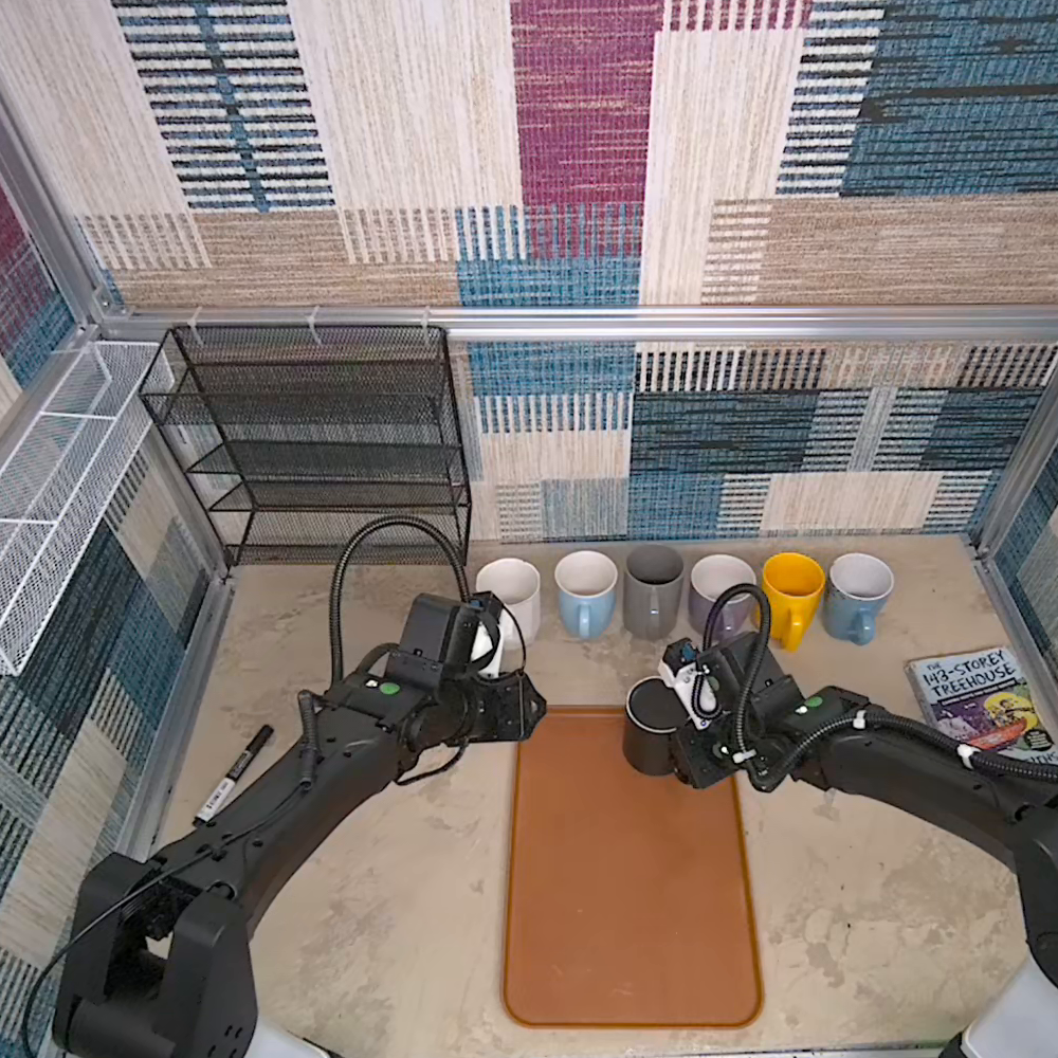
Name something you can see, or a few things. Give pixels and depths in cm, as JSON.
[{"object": "grey mug", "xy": [654, 572], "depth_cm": 105.5}, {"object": "blue speckled mug", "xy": [859, 588], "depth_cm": 105.3}, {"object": "black wire shelf rack", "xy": [267, 409], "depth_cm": 106.8}, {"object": "brown plastic tray", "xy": [609, 928], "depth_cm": 86.8}]
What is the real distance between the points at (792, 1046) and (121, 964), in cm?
63.4
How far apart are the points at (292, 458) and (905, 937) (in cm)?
98.8
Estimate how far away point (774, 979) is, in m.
0.83
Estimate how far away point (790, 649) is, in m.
1.05
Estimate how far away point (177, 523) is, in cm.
116.5
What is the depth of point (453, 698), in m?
0.71
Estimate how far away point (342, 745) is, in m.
0.57
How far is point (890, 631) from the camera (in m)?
1.12
